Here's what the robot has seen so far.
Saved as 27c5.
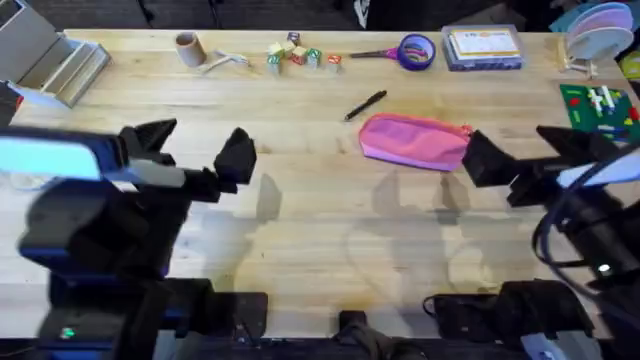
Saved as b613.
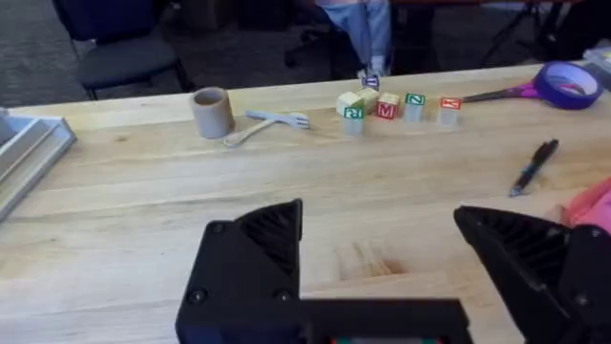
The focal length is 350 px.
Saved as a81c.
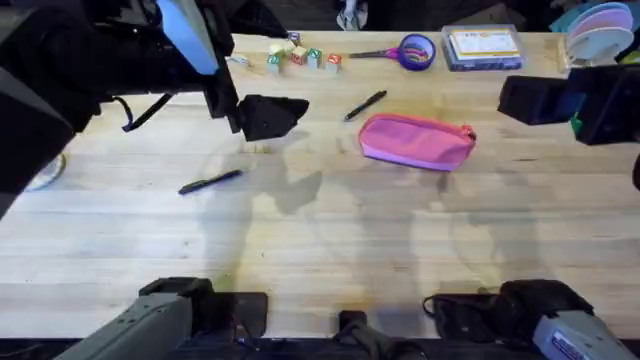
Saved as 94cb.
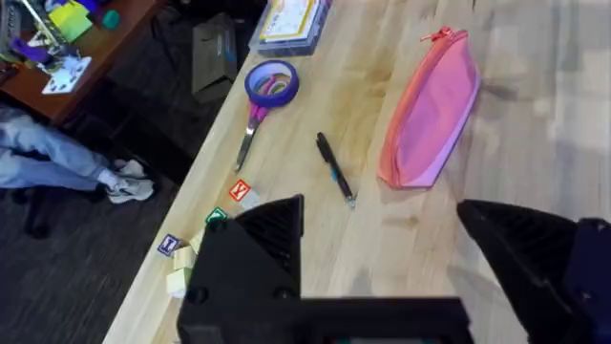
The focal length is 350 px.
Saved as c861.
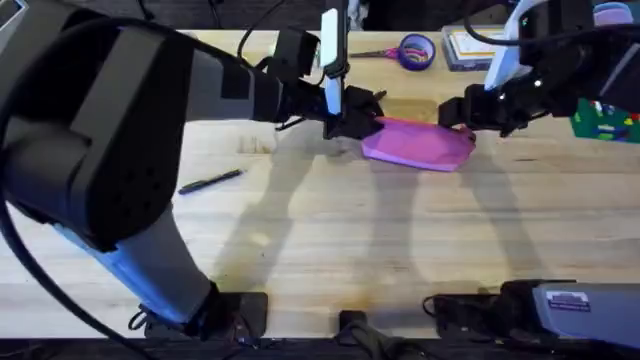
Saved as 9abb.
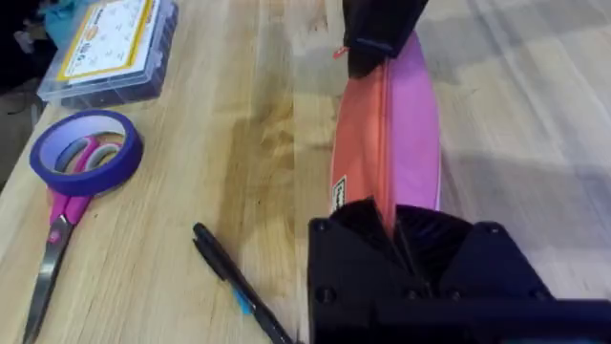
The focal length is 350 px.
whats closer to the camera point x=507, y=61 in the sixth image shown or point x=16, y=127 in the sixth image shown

Point x=507, y=61 in the sixth image shown.

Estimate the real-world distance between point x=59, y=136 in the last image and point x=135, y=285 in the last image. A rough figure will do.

19cm.

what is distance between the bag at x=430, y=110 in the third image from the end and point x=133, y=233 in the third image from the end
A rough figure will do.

178cm.

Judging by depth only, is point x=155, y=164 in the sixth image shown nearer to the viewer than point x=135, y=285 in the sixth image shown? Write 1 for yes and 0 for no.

0

